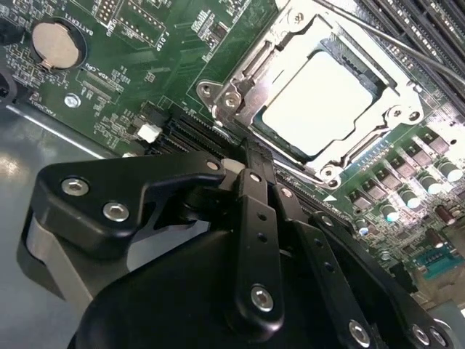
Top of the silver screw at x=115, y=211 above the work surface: 3.2 inches
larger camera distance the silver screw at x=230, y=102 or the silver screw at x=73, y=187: the silver screw at x=230, y=102
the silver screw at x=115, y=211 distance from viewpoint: 2.9 inches
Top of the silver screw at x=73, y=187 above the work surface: 3.1 inches
